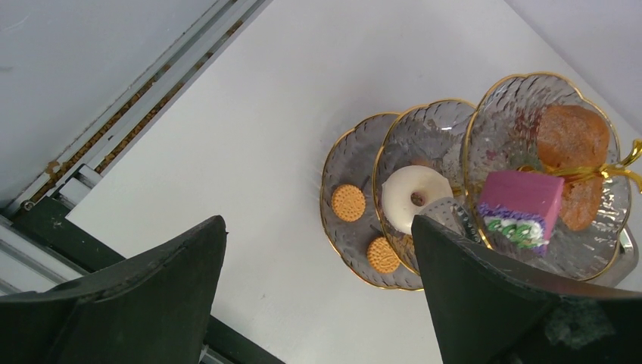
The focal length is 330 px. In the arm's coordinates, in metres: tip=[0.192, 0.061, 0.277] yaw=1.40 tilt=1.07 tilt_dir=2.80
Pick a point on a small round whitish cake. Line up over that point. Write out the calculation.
Small round whitish cake: pixel (416, 186)
Spot straight below the gripper: (260, 232)
Offset right in the image ≈ 0.129 m
Offset up in the image ≈ 0.040 m
Image right, in the arm's axes = (cos(yaw), sin(yaw)) = (cos(1.40), sin(1.40)) = (0.170, 0.985)
Image up, in the arm's axes = (-sin(yaw), cos(yaw)) = (-0.985, 0.170)
Move = offset right × image right + offset up × image up = 0.129 × (0.170, 0.985) + 0.040 × (-0.985, 0.170) = (-0.017, 0.134) m
Target = tip + move = (0.192, 0.061) + (-0.017, 0.134) = (0.175, 0.195) m
Distance to move = √((-0.017)² + 0.134²) = 0.135 m
Lined up before moving (within 0.02 m)? 0.135 ≥ 0.02, so no
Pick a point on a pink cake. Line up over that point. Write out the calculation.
Pink cake: pixel (520, 197)
Spot straight below the gripper: (260, 232)
Offset right in the image ≈ 0.144 m
Offset up in the image ≈ 0.018 m
Image right, in the arm's axes = (cos(yaw), sin(yaw)) = (cos(1.40), sin(1.40)) = (0.170, 0.985)
Image up, in the arm's axes = (-sin(yaw), cos(yaw)) = (-0.985, 0.170)
Move = offset right × image right + offset up × image up = 0.144 × (0.170, 0.985) + 0.018 × (-0.985, 0.170) = (0.007, 0.145) m
Target = tip + move = (0.192, 0.061) + (0.007, 0.145) = (0.199, 0.206) m
Distance to move = √(0.007² + 0.145²) = 0.145 m
Lined up before moving (within 0.02 m)? 0.145 ≥ 0.02, so no
